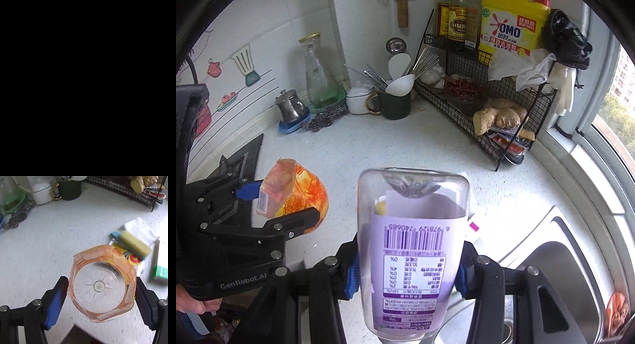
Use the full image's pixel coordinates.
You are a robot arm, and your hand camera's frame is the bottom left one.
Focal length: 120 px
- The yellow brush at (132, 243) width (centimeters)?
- Maybe 3.7 centimeters.
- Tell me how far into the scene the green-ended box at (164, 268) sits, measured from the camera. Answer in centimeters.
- The green-ended box at (164, 268) sits about 23.8 centimeters away.
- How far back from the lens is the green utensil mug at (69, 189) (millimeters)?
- Somewhere near 368 millimeters.
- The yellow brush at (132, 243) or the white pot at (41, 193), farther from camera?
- The white pot is more distant.
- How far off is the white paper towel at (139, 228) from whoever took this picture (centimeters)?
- Maybe 32.0 centimeters.
